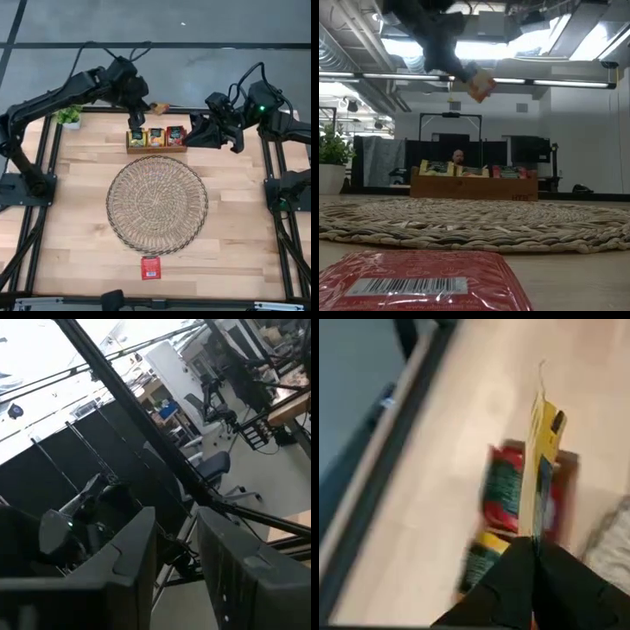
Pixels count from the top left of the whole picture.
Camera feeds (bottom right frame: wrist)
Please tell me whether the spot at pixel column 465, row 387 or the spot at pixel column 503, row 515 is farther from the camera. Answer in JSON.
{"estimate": "spot at pixel column 465, row 387"}
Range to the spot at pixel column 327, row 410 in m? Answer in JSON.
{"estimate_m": 1.456}
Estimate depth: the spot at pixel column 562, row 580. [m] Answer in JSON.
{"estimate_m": 0.074}
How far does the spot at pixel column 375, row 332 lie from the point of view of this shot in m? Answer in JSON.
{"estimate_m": 1.616}
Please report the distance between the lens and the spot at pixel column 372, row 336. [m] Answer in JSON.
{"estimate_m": 1.604}
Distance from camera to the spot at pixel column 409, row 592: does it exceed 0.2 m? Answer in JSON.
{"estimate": true}
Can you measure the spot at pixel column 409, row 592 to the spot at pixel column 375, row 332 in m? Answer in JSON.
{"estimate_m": 1.497}
